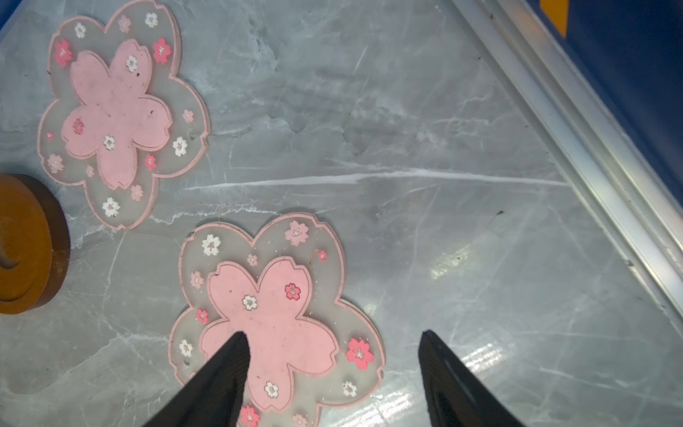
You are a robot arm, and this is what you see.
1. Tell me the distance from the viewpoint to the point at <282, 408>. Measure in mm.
164 millimetres.
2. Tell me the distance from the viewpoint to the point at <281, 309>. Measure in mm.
160 millimetres.
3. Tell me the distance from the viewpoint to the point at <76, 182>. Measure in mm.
190 millimetres.
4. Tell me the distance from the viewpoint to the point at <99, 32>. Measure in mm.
179 millimetres.
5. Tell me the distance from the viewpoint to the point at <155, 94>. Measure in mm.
172 millimetres.
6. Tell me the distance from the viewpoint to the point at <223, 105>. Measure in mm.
162 millimetres.
